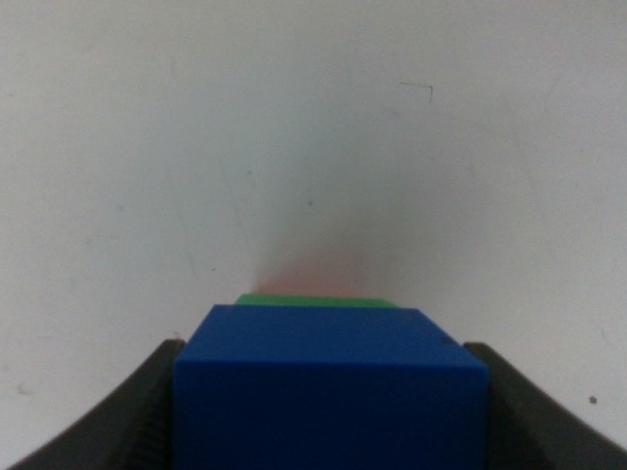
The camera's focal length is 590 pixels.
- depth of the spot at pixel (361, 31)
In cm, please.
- 26.7 cm from the camera.
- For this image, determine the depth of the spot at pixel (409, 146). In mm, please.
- The spot at pixel (409, 146) sits about 265 mm away.
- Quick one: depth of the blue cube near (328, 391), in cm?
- About 10.2 cm from the camera.
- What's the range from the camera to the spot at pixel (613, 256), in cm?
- I'd estimate 27.3 cm.
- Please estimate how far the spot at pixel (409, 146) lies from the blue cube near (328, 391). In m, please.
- Roughly 0.180 m.
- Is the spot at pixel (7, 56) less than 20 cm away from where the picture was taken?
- No.
